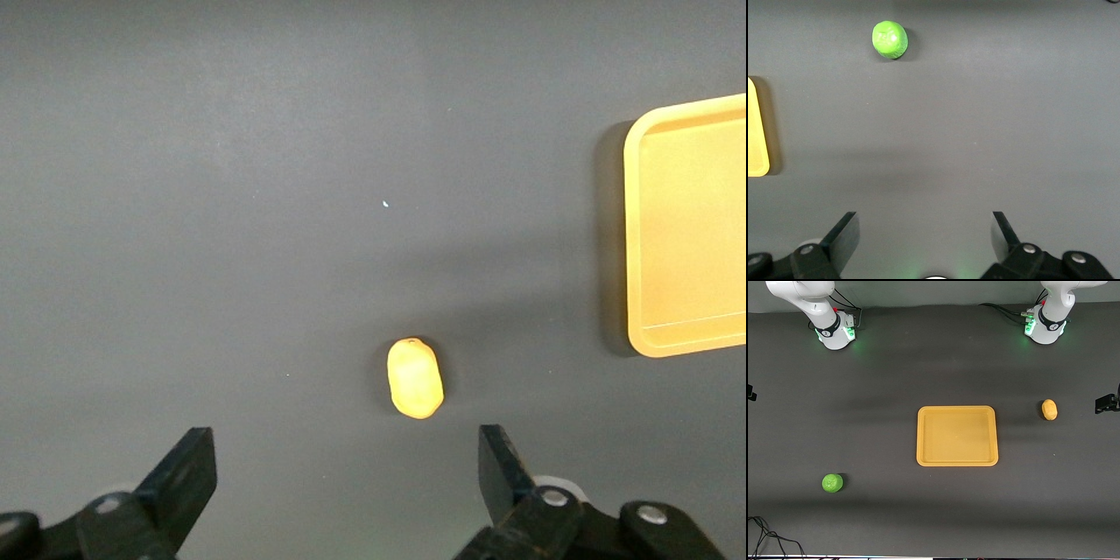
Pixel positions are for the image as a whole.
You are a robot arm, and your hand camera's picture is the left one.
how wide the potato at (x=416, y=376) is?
approximately 2.2 in

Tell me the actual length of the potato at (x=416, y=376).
approximately 3.4 in

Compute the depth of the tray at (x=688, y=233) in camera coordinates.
approximately 18.8 in

